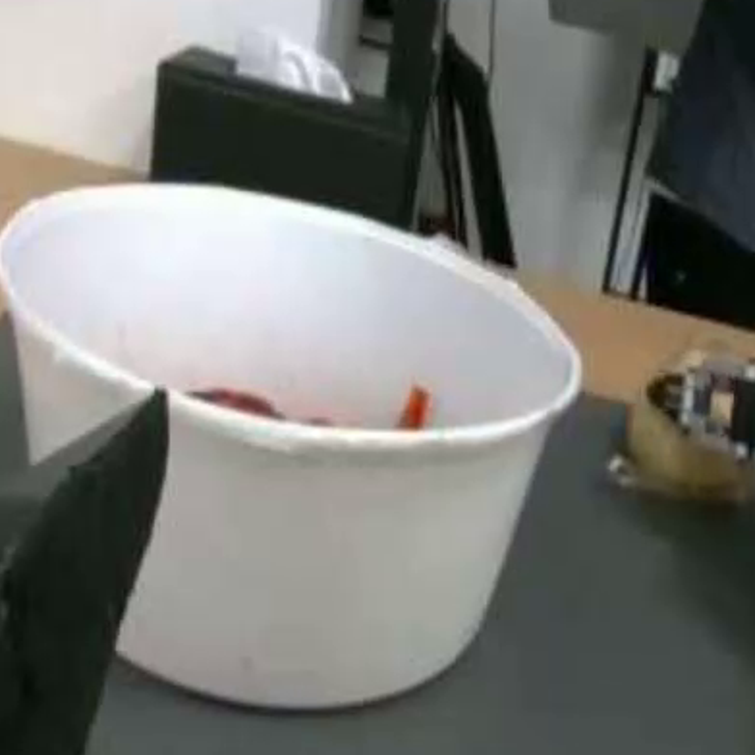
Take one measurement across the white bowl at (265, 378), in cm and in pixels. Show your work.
Actual span ~ 22.2 cm
Edges: (165, 678), (322, 209)
Apparent span = sqrt((322 - 165)**2 + (678 - 209)**2) = 495 px
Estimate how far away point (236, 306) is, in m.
0.471
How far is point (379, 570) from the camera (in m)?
0.314
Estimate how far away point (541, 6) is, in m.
2.892
